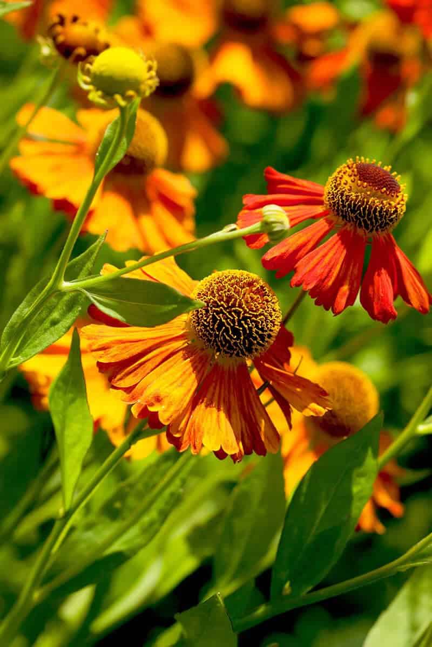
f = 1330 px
- Depth reading at the green leaf at pixel x=325, y=511, in centimetres?
- It's about 29.7 cm away.
- Who is nearer to the camera, the sunlit leaf at pixel x=71, y=419 or the green stem at pixel x=162, y=255?
- The green stem is nearer the lens.
- Which one is farther, camera-wise: the surface at x=227, y=472 or the orange flower at pixel x=207, y=363?
- The more distant is the surface at x=227, y=472.
- Compute the norm of the vector from the sunlit leaf at pixel x=71, y=419 to the green stem at pixel x=162, y=255. (Unit: centimetres)
- Estimated: 5.6 cm.
- Say the depth of the disc floret at pixel x=235, y=315. (Unit: centimetres)
- Its depth is about 28.9 cm.
